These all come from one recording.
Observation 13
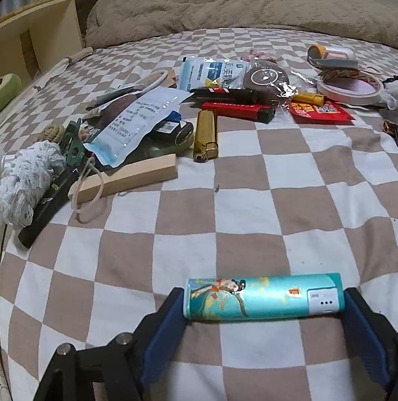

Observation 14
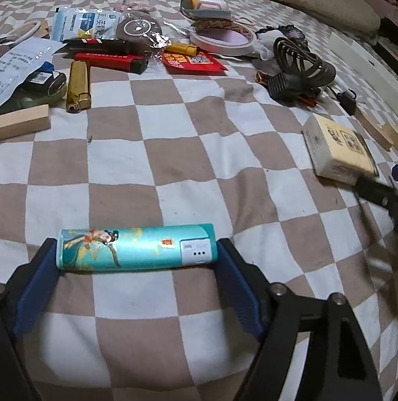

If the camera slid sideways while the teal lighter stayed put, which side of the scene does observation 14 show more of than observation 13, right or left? right
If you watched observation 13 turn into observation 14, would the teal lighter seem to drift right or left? left
